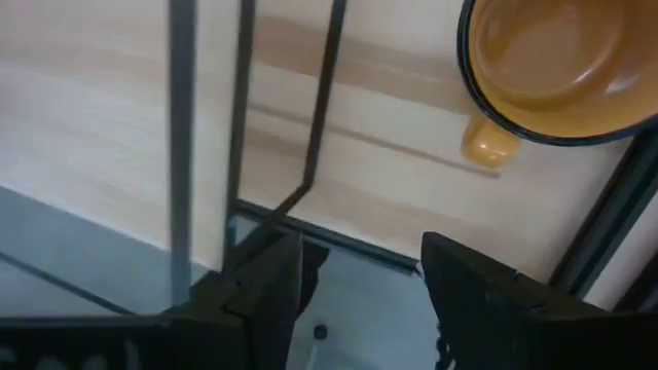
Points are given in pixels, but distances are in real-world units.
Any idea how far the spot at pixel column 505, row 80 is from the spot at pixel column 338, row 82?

It's about 12.8 cm.

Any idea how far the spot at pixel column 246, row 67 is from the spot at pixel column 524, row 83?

It's about 20.3 cm.

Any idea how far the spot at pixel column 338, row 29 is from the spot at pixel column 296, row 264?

It's about 23.1 cm.

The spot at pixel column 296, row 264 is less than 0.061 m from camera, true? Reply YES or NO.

NO

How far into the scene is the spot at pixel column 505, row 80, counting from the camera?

It's about 24.6 cm away.

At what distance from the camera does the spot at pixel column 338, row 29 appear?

Roughly 26.7 cm from the viewpoint.

